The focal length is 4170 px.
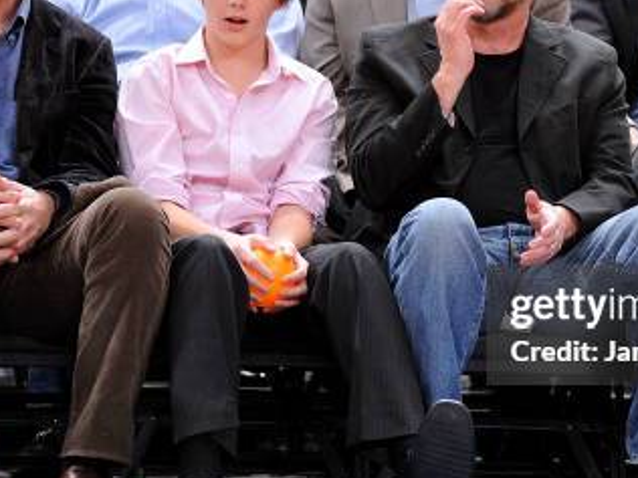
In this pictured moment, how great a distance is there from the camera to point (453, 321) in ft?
30.5

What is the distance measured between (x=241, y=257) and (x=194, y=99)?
744mm

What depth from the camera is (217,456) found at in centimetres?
895

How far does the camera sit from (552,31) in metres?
10.2

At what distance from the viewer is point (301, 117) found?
10090mm

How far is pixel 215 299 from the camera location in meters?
9.06

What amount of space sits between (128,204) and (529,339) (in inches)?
43.2

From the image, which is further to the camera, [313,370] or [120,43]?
[120,43]

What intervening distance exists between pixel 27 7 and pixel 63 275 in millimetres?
848

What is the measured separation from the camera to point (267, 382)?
1079cm

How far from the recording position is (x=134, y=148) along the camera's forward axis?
9.95m

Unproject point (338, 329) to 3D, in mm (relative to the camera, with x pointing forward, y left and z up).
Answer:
(9310, -43, -203)

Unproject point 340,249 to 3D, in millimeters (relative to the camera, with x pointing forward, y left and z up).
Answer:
(9414, -48, -23)

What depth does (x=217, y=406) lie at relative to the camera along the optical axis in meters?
8.94

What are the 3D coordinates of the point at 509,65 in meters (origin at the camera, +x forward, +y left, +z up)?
(10.09, -0.46, 0.42)

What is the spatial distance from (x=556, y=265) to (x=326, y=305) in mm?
651

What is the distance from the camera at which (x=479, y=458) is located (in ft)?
34.1

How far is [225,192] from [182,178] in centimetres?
16

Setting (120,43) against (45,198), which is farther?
(120,43)

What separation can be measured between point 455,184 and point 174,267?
94 cm
